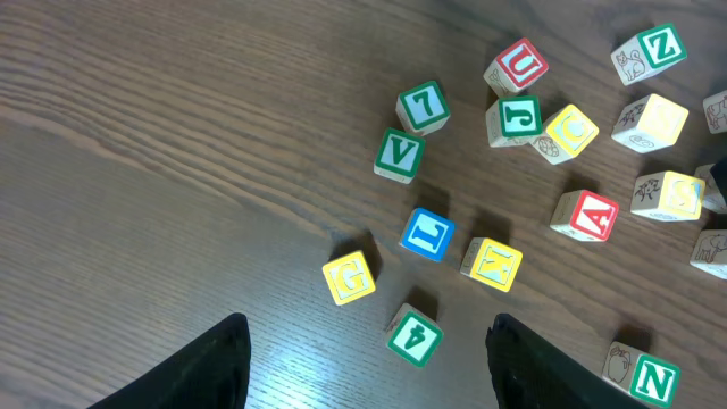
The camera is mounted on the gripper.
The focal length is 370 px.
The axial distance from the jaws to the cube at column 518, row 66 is 219 mm.
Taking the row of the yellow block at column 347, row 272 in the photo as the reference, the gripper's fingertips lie below it.
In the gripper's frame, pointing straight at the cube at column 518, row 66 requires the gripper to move up.
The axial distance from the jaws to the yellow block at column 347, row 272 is 141 mm.
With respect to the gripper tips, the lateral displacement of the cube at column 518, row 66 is 113 mm right.
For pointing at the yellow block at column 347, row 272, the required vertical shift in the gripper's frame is down.
